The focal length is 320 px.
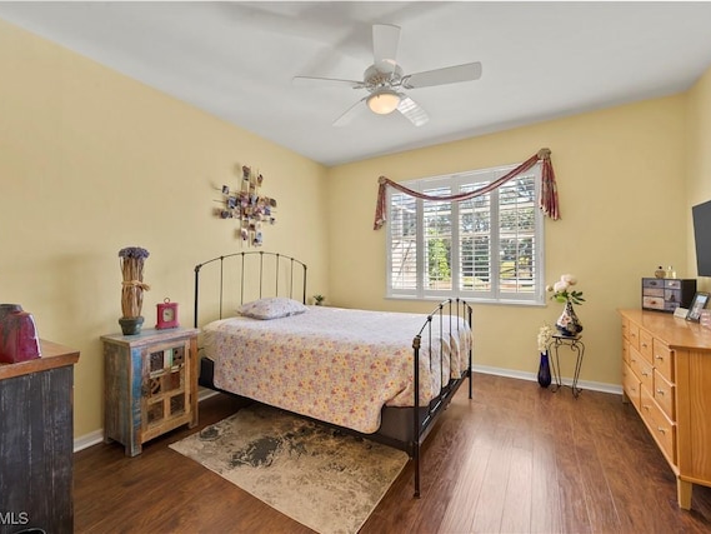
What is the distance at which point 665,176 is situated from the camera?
125 inches

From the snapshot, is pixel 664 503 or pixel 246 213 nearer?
pixel 664 503

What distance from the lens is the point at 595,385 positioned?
3440mm

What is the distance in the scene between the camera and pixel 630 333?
281 cm

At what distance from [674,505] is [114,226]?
4.04 metres

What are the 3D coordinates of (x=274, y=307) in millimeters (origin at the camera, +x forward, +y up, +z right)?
(3191, -398, -813)

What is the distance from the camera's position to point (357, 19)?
2.05 metres

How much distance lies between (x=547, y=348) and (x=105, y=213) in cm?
432

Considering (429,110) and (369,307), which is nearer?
(429,110)

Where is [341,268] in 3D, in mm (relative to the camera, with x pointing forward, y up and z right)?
(4979, -21, -223)

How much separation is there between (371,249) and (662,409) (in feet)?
10.9

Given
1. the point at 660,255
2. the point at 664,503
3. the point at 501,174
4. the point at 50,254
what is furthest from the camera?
the point at 501,174

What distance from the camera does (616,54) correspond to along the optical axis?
2.49 metres

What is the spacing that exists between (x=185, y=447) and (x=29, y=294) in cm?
148

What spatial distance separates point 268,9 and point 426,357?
2.35m

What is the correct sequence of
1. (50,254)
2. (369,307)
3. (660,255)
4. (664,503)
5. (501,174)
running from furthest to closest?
(369,307) → (501,174) → (660,255) → (50,254) → (664,503)

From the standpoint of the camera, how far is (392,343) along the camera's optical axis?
214 centimetres

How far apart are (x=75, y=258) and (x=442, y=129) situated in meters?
3.70

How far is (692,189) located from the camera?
3005 millimetres

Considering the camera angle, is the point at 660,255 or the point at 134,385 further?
the point at 660,255

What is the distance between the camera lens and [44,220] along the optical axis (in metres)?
2.15

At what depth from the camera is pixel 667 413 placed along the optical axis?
1.92m

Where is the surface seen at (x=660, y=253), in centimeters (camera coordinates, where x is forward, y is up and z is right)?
(321, 13, 289)
